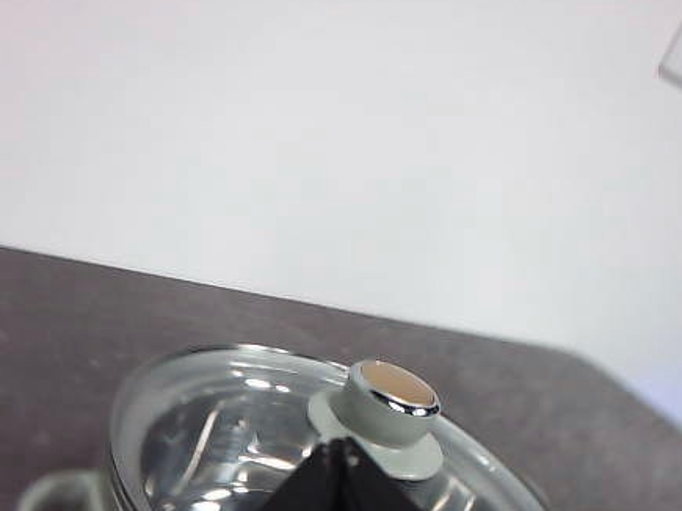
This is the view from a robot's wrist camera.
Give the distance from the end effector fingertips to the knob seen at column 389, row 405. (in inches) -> From the fingertips, the distance to the knob seen at column 389, row 405 comes to 7.3 in.
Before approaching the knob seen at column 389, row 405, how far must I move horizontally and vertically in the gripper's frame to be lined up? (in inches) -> To line the gripper up with the knob seen at column 389, row 405 in its own frame, it should move 0.9 in to the right and 3.0 in down.
